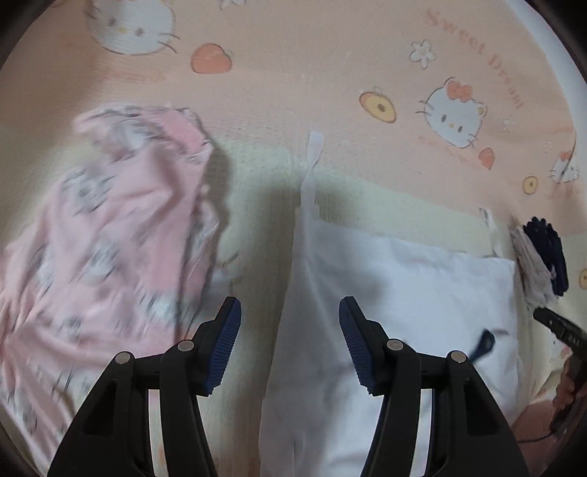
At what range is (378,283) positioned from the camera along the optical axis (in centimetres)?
19.6

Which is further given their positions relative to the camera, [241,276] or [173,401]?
[241,276]

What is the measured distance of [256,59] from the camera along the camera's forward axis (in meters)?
0.26

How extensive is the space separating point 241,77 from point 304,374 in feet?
1.25

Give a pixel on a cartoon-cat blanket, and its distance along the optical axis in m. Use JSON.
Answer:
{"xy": [330, 73], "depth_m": 0.275}

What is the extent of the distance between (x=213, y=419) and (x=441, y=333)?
23.0 cm

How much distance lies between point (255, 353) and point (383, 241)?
0.16m

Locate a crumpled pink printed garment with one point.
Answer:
(109, 257)

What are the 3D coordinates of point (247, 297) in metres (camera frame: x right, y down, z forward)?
(-0.034, 0.041, 0.170)

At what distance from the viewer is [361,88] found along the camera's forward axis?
28.7 cm

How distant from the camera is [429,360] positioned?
68 mm

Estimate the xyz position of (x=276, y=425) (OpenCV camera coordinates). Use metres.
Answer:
(-0.011, 0.143, 0.138)

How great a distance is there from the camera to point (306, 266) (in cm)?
18.6

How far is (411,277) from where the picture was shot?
205mm

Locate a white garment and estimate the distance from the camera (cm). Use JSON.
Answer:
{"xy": [403, 293], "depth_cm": 19.7}

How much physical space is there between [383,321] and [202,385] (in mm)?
168

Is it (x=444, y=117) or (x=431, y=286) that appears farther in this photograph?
(x=444, y=117)

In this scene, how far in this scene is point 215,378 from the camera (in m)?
0.07

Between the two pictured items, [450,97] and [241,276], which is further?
[450,97]

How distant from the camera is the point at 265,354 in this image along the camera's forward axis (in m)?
0.16
